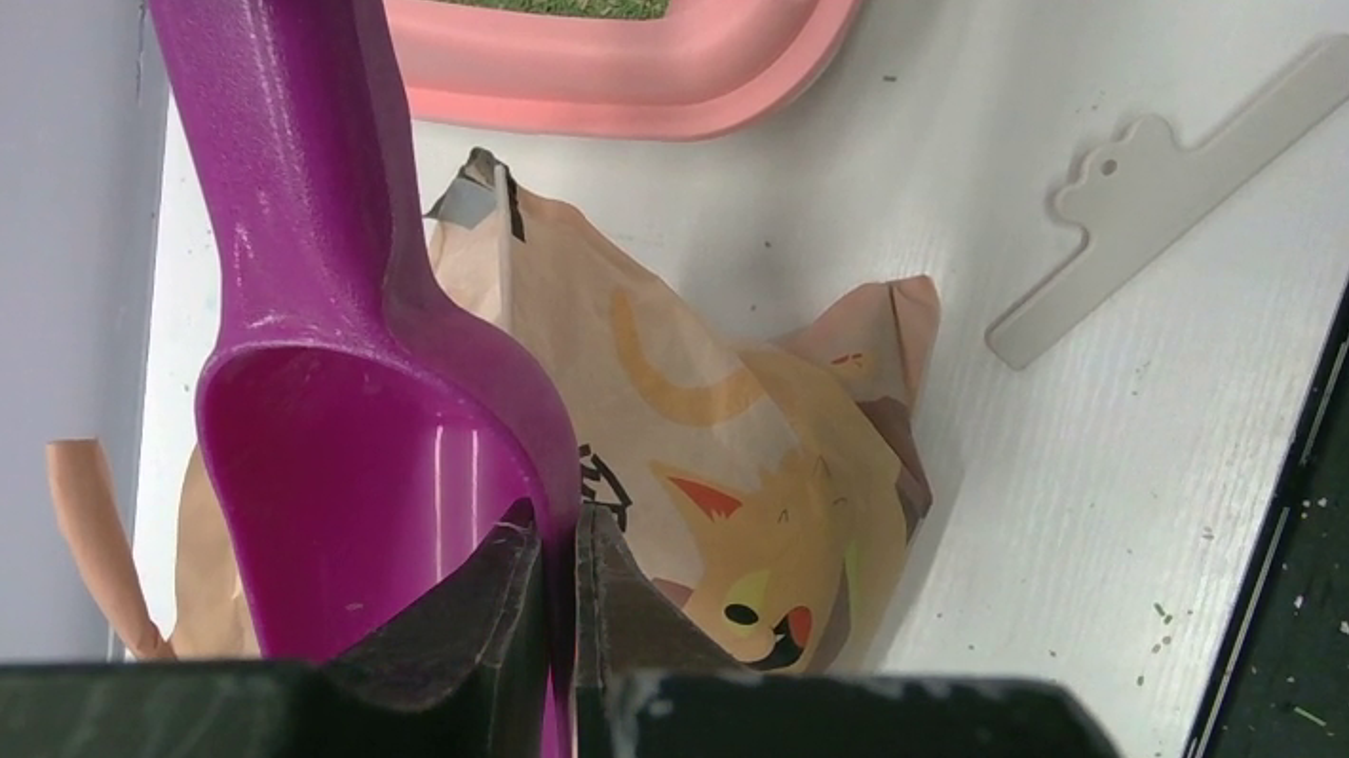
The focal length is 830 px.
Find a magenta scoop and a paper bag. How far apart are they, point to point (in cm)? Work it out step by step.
Magenta scoop: pixel (380, 413), depth: about 14.3 cm
Paper bag: pixel (749, 462), depth: about 27.7 cm
Difference in the image plane: about 9.0 cm
Depth difference = 27.7 - 14.3 = 13.4 cm
Distance = sqrt(difference in the image plane^2 + depth difference^2) = sqrt(9.0^2 + 13.4^2) = 16.1 cm
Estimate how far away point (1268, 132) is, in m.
0.291
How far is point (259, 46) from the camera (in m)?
0.090
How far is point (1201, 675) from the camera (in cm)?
31.7
